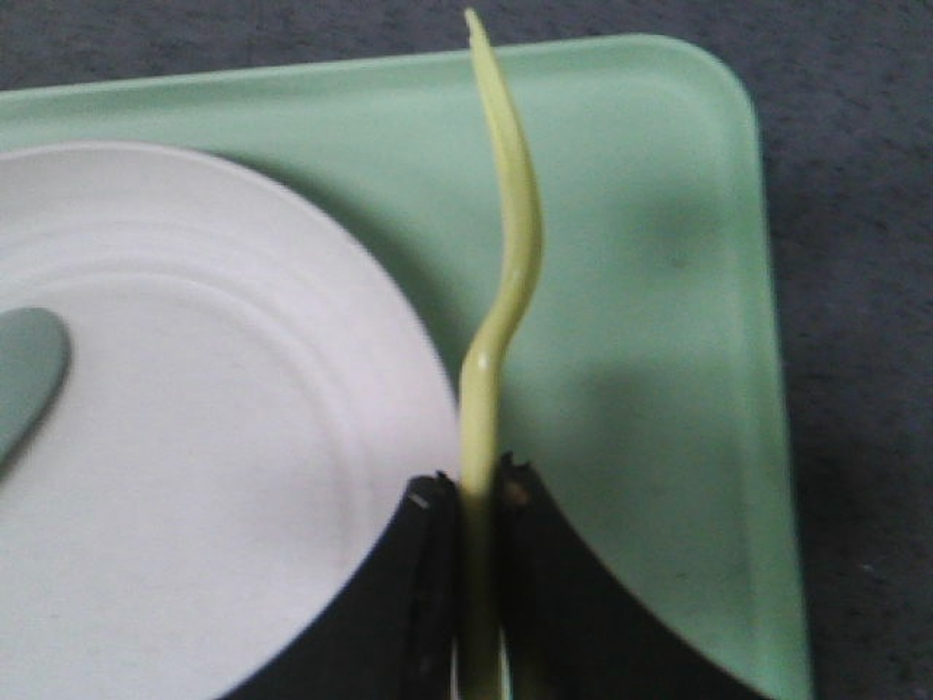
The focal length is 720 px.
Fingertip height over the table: 0.085 m
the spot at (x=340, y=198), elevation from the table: 0.000 m
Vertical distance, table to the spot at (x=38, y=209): 0.016 m
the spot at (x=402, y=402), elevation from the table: 0.019 m
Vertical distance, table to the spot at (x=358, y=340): 0.016 m
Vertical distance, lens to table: 0.205 m
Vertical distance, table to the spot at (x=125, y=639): 0.000 m
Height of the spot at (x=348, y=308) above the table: 0.019 m
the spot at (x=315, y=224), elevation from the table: 0.031 m
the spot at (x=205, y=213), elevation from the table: 0.017 m
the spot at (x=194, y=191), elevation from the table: 0.022 m
